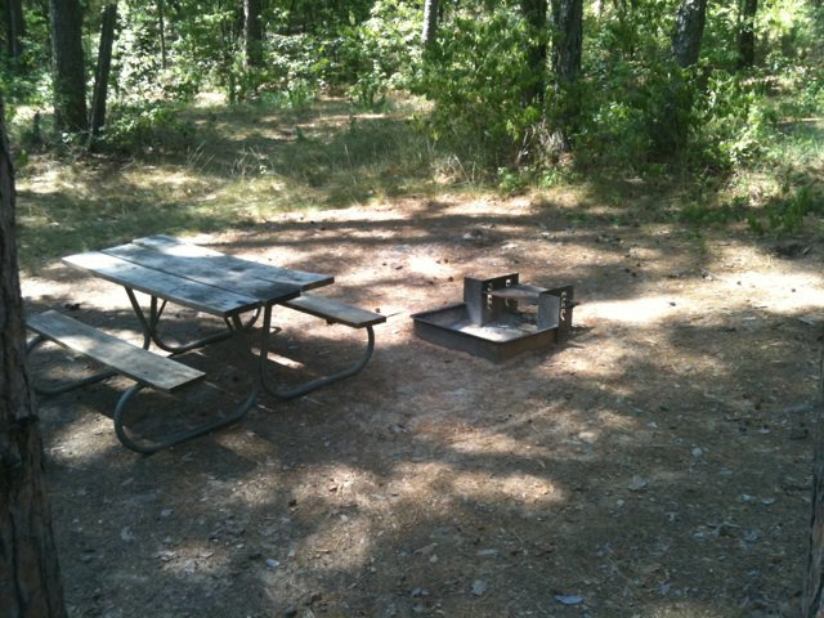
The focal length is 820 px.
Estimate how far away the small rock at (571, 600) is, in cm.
308.7
